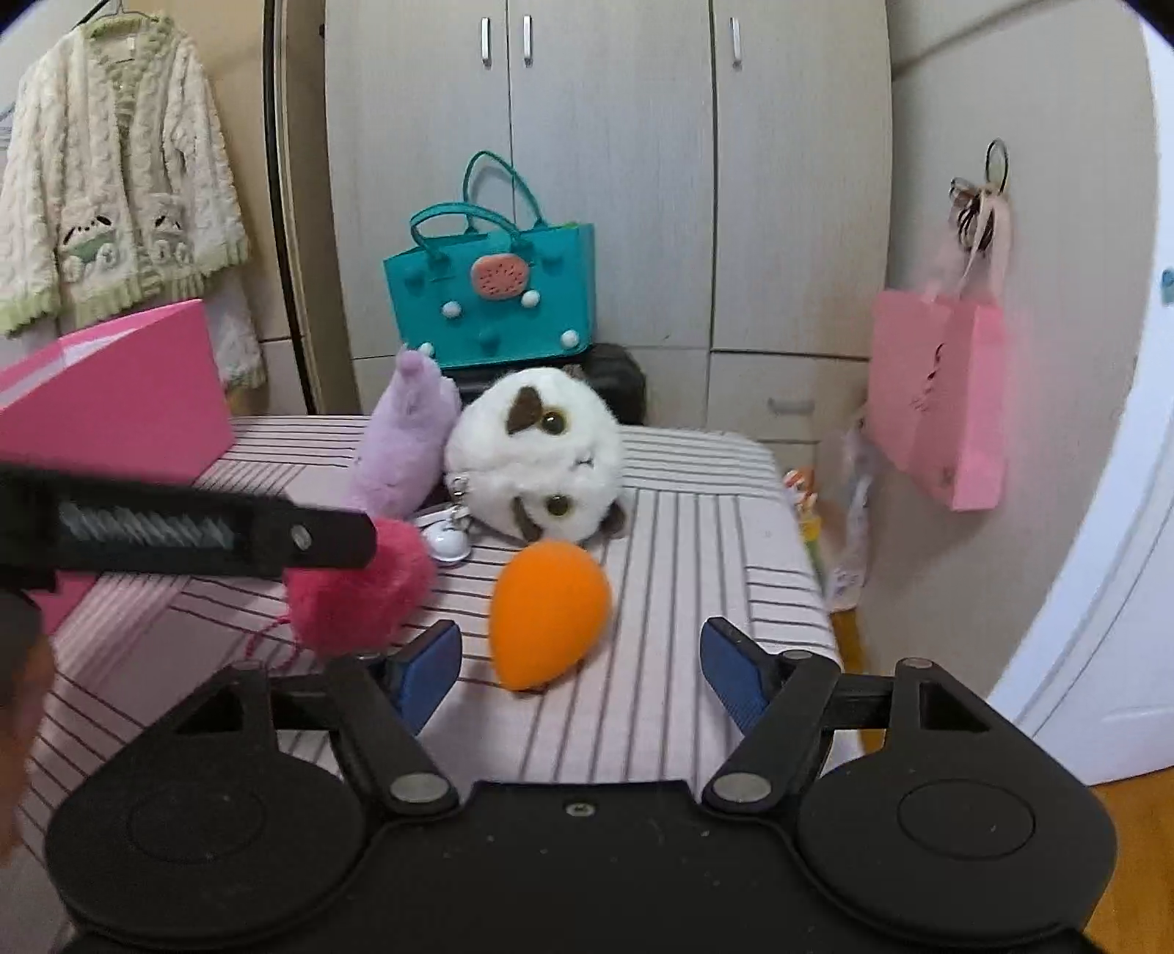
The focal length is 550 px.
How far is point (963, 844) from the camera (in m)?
0.039
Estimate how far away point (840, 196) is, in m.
0.794
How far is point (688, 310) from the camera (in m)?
0.942
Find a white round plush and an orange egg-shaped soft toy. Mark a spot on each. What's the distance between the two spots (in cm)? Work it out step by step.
White round plush: pixel (536, 456), depth: about 20.2 cm
Orange egg-shaped soft toy: pixel (547, 610), depth: about 16.5 cm
Offset across the image: about 5.1 cm
Depth offset = 20.2 - 16.5 = 3.7 cm
Straight-line distance = sqrt(offset across the image^2 + depth offset^2) = sqrt(5.1^2 + 3.7^2) = 6.3 cm
